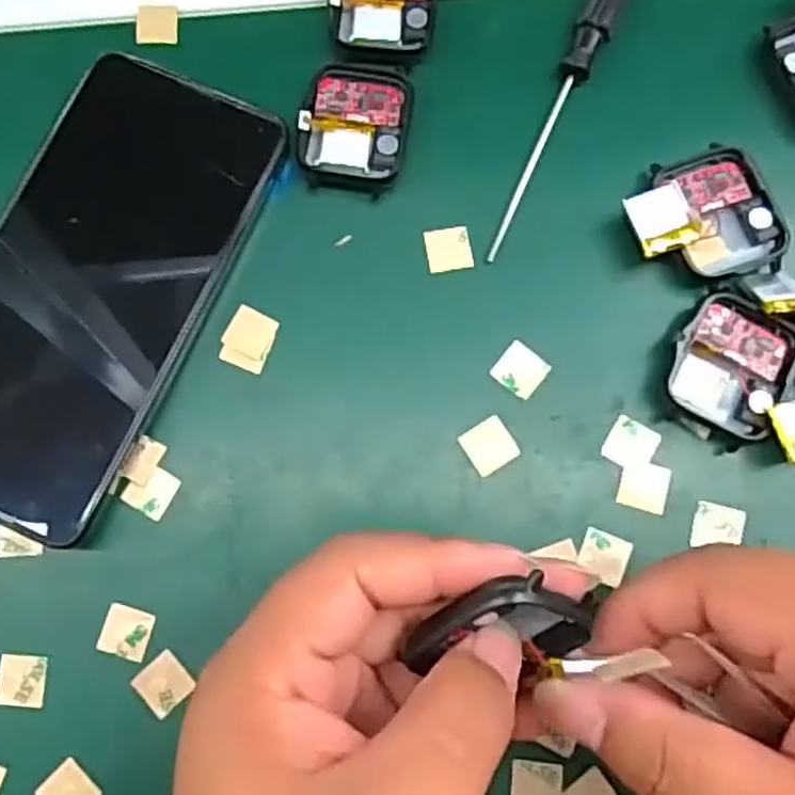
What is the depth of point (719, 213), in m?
0.27
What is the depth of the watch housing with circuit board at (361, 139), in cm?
29.3
